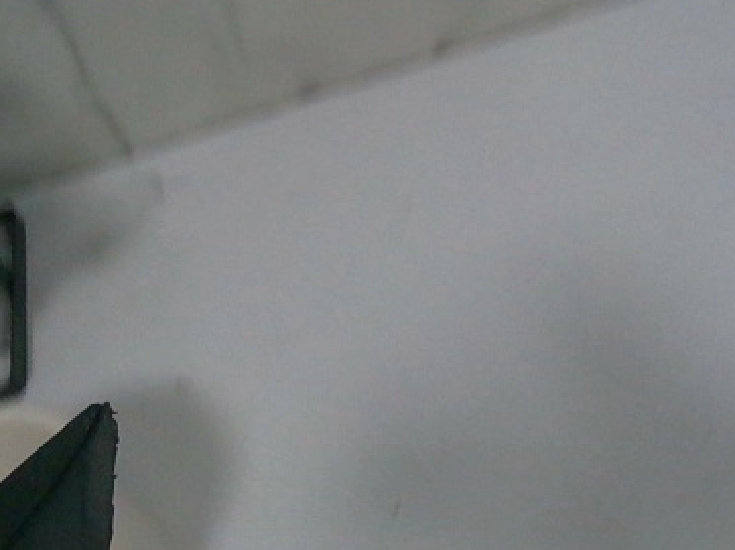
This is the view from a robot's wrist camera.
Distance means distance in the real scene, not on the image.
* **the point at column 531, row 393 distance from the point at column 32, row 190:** 314 mm.
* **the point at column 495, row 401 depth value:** 338 mm.
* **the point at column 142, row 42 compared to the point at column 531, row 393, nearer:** The point at column 531, row 393.
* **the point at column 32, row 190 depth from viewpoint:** 463 mm.
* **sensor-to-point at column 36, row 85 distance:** 401 mm.
